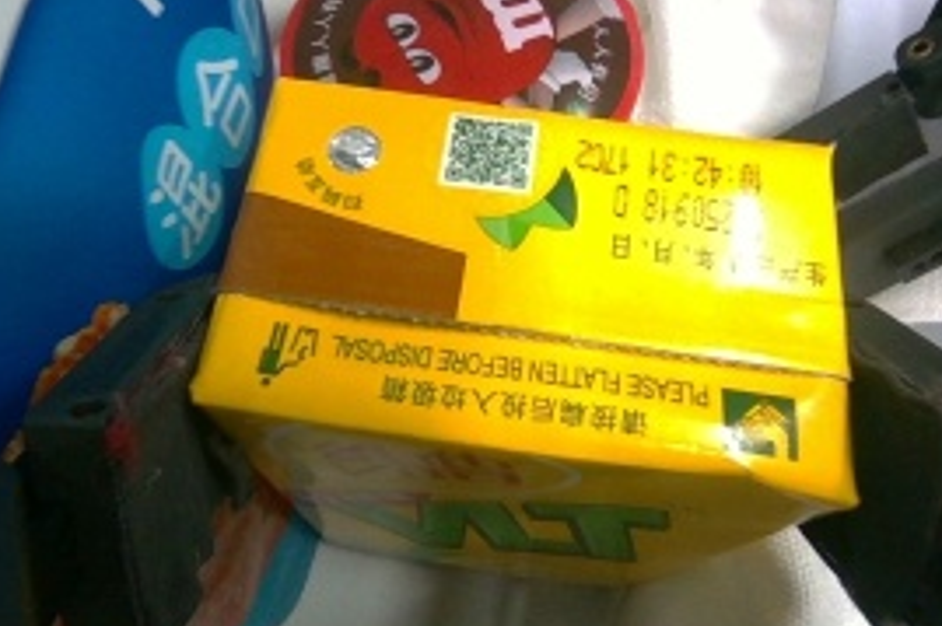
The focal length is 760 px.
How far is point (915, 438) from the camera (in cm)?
6.8
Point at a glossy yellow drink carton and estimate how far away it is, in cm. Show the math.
Location: (527, 368)
Opposite edges: (219, 302), (844, 382)
Size in the image = sqrt((844 - 219)**2 + (382 - 302)**2) = 630 px
Physical size ~ 5.8 cm
Distance from the camera = focal length * physical size / size in the image = 760 * 5.8 / 630 = 7.0 cm
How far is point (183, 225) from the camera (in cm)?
8.7
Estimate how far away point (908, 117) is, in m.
0.161
